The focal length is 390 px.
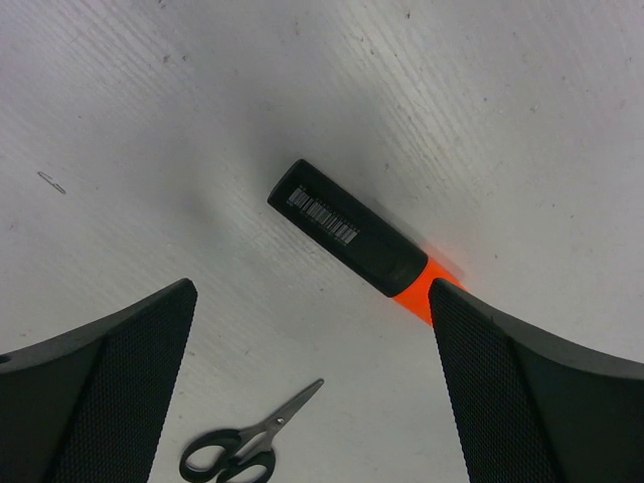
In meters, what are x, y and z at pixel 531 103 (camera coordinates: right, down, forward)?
(0.084, -0.058, 0.160)

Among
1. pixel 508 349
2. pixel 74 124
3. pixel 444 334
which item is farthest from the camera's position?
pixel 74 124

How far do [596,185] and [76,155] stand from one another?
228 millimetres

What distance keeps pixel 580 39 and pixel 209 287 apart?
0.190m

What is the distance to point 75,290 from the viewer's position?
18.8 centimetres

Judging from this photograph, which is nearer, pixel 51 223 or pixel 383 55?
pixel 383 55

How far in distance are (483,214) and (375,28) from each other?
0.094m

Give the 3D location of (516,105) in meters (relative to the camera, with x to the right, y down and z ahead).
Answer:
(0.078, -0.057, 0.160)

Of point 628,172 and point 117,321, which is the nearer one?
point 117,321

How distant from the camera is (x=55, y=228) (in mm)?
173

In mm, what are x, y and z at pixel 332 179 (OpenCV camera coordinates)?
(2, -28, 170)

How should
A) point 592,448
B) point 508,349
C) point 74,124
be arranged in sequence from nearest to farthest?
point 592,448 < point 508,349 < point 74,124

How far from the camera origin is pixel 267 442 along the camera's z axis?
24.3cm

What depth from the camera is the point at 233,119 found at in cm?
15.7

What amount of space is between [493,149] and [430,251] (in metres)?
0.054

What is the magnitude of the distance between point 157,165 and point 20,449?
0.391ft

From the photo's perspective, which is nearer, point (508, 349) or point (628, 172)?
point (508, 349)

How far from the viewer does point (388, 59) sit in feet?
0.492

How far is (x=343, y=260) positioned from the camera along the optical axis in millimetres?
176

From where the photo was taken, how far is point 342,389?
229 mm

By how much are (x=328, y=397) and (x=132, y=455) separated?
14.2cm

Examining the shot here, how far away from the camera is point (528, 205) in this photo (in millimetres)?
182

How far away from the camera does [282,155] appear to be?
165 mm
